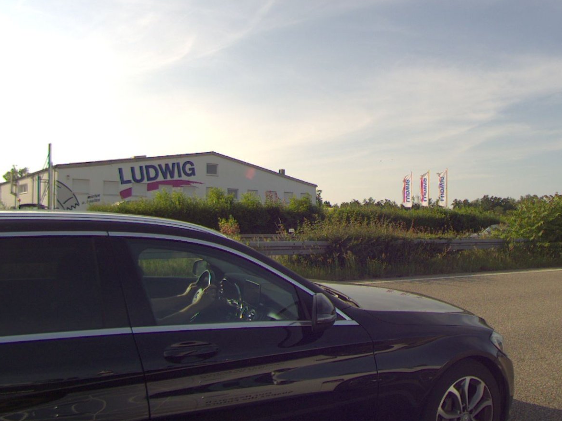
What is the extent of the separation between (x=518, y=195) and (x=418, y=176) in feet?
123

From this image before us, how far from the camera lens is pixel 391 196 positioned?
35.1m

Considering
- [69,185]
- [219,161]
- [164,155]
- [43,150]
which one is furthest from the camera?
[219,161]

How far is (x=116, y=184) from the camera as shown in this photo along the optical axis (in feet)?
151

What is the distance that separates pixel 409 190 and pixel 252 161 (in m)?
18.7

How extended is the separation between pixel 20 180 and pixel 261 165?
26414 mm

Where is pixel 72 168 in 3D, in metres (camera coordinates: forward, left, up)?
(43.82, 18.42, 3.60)

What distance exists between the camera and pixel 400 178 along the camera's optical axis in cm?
5439

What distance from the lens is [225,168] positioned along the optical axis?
53180 millimetres

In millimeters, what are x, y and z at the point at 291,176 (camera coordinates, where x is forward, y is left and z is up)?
(58766, -1361, 4137)

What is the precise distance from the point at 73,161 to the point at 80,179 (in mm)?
1618

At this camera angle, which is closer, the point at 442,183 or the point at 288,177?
the point at 442,183

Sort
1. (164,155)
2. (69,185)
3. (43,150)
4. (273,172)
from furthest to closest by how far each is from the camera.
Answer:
(273,172) → (164,155) → (69,185) → (43,150)

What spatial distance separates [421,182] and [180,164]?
2632cm

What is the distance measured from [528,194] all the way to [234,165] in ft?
134

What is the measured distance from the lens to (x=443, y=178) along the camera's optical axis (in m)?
50.5

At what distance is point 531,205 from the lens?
14795 mm

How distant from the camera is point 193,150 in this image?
5079 cm

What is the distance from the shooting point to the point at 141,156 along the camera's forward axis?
1873 inches

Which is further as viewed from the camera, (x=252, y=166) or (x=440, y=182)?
(x=252, y=166)

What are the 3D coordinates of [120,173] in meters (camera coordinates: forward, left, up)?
(46.24, 15.15, 3.40)

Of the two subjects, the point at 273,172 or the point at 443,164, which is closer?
the point at 443,164

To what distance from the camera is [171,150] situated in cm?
4929
